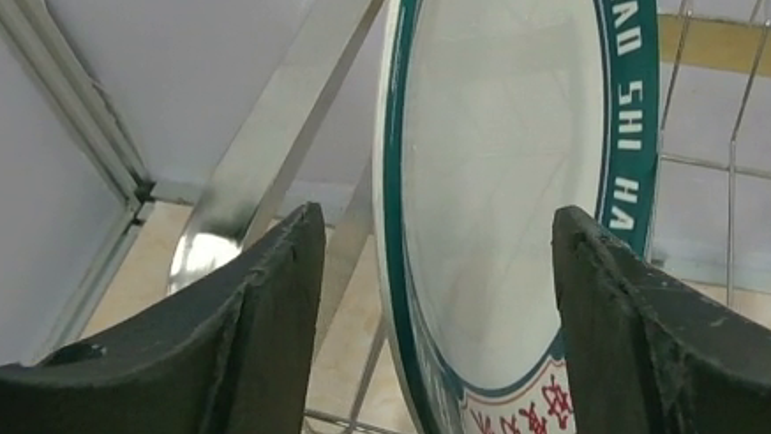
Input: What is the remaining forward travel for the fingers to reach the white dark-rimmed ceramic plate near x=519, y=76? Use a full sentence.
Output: The approach-axis offset between the TCP and the white dark-rimmed ceramic plate near x=519, y=76 is 2.8in.
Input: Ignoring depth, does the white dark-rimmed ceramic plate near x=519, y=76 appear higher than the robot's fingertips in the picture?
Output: Yes.
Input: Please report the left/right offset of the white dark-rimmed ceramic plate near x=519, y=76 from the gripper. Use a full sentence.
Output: Measured left/right from the fingertips, the white dark-rimmed ceramic plate near x=519, y=76 sits 1.0in to the right.
